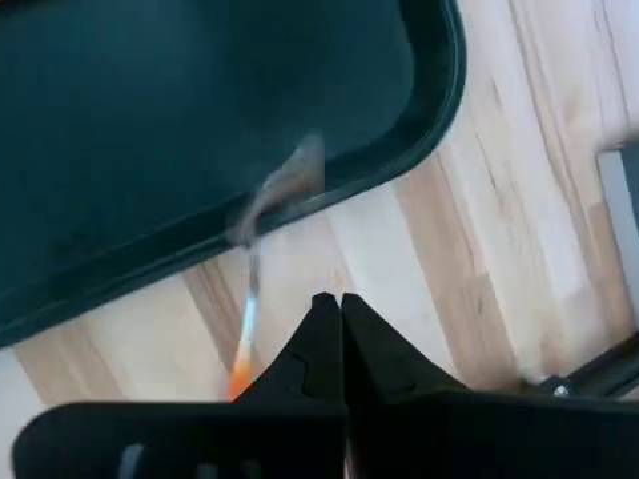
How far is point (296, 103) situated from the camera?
0.24 meters

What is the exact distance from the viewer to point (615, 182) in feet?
1.00

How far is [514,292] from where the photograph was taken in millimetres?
298

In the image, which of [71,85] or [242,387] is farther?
[242,387]

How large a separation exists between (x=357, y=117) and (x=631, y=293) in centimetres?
24.4

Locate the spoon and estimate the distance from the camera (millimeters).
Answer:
[256, 266], 239 millimeters

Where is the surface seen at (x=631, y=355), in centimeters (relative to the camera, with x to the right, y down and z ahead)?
(22.2, 8.3, 32.5)

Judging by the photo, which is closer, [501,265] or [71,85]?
[71,85]

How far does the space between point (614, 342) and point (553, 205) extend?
0.12m

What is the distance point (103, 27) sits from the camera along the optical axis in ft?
0.66

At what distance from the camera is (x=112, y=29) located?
204 millimetres

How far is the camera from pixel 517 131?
0.940 ft

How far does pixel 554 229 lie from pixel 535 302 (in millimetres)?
51

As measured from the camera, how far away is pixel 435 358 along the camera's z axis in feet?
0.93

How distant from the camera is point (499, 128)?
282 millimetres

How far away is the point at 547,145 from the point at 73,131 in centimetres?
28.4

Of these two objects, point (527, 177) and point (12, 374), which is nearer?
point (12, 374)

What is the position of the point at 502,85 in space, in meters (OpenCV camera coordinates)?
(0.113, -0.096, 0.279)
